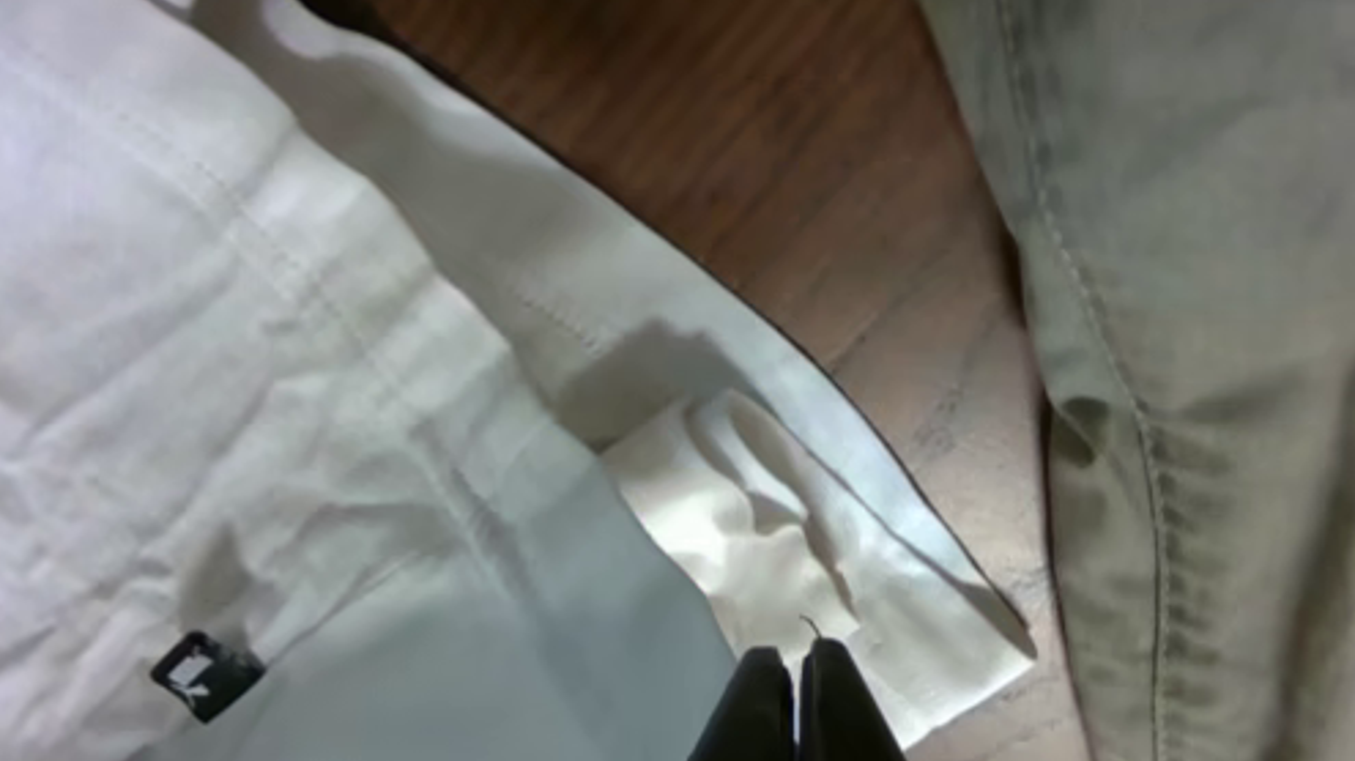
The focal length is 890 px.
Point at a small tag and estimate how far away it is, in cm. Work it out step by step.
Location: (206, 669)
Edges: (178, 642), (236, 700)
Span in pixels = √((236 - 178)² + (700 - 642)²) = 82 px
Actual span ≈ 1.7 cm
Distance from the camera = focal length × actual span / span in pixels = 890 × 1.7 / 82 = 18.5 cm
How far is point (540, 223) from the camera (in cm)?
15.3
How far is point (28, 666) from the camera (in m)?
0.184
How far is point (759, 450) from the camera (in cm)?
16.5
